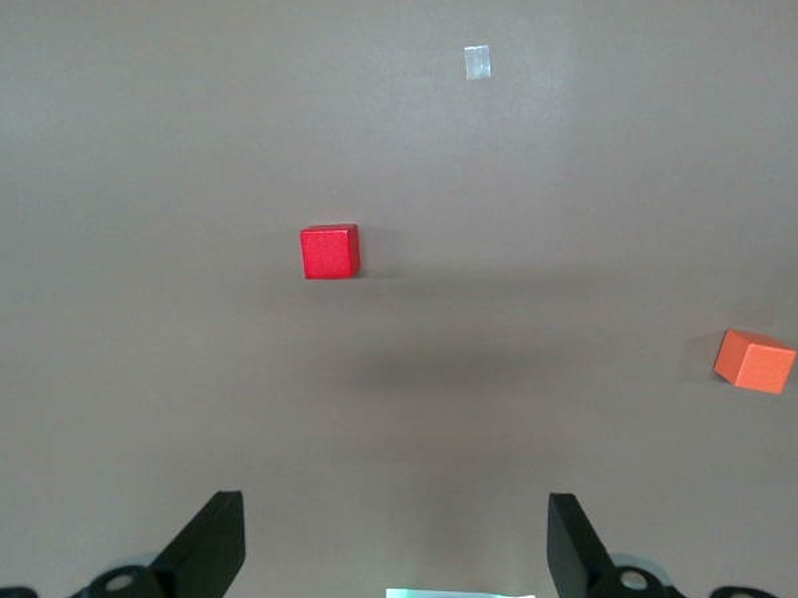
(1) how far from the red block located at column 329, row 247 are the gripper tips right now
A. 7.7 in
B. 4.0 in
C. 2.0 in
D. 15.0 in
Solution: D
